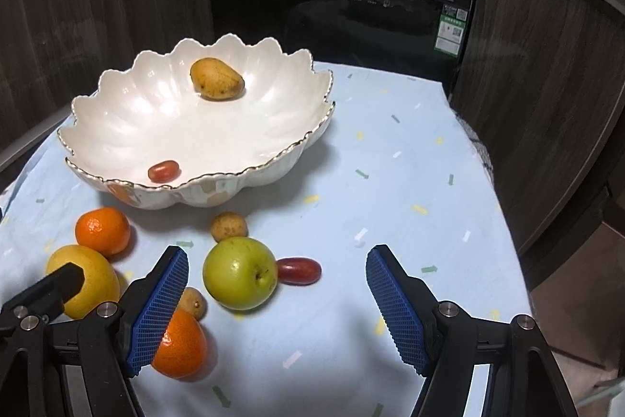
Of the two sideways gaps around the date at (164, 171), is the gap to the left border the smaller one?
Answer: yes
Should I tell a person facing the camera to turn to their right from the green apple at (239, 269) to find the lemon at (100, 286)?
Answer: yes
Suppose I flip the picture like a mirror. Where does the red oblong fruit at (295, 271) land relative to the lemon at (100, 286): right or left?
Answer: left
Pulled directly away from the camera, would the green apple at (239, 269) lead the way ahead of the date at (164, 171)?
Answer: no
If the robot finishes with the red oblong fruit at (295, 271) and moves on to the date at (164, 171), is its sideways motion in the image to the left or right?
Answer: left
